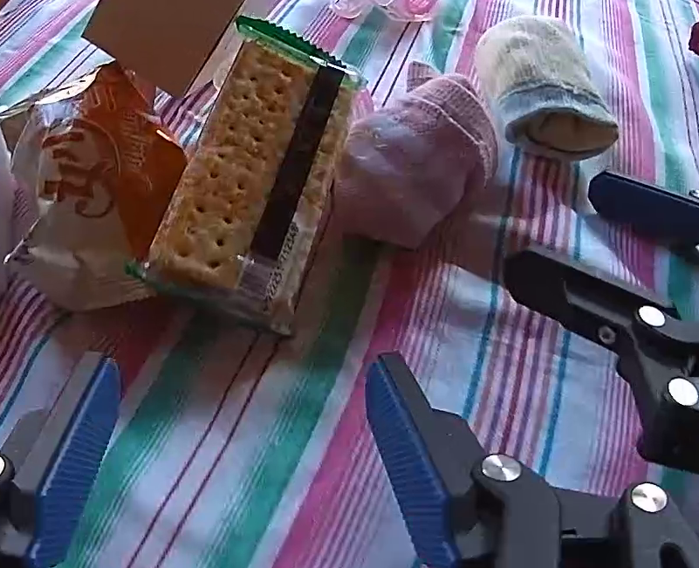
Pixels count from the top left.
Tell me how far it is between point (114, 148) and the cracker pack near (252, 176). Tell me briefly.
It comes to 5.1 centimeters.
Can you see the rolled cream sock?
Yes.
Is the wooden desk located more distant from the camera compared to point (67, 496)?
I can't answer that: there isn't a wooden desk in the photo.
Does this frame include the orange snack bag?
Yes.
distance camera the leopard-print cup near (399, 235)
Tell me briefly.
This image doesn't seem to have a leopard-print cup in it.
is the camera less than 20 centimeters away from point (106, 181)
Yes.
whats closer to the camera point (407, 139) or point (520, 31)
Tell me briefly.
Closer: point (407, 139)
